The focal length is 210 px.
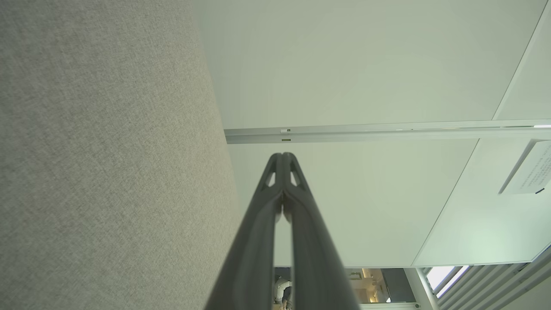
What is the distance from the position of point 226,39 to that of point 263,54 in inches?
4.53

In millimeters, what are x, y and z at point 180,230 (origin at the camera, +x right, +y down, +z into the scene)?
(-120, 105, 257)

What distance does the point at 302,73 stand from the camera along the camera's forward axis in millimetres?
646

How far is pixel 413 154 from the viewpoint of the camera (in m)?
0.759

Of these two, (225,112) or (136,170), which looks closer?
(136,170)

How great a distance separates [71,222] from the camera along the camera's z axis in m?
0.134

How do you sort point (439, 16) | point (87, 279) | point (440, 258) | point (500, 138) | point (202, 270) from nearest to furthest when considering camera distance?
point (87, 279)
point (202, 270)
point (439, 16)
point (500, 138)
point (440, 258)

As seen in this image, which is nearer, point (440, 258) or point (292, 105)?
point (292, 105)

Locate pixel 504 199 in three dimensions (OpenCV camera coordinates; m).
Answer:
(0.969, 0.224, 0.842)

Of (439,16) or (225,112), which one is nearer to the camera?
(439,16)

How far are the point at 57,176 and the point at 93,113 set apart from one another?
51 mm

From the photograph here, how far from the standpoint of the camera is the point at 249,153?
33.33 inches

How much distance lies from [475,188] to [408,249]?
0.459 metres

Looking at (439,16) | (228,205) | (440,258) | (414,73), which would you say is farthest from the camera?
(440,258)

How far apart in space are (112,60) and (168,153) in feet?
0.351

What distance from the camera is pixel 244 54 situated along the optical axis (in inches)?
24.85

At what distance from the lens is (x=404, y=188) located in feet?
2.795

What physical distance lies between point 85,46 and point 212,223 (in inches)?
11.25

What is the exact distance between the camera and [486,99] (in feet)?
2.039

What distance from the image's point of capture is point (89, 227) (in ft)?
0.479

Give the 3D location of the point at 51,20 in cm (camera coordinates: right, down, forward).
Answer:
(-14.3, -8.0, 12.1)

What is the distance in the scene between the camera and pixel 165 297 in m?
0.225

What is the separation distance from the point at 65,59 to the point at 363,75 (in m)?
0.657
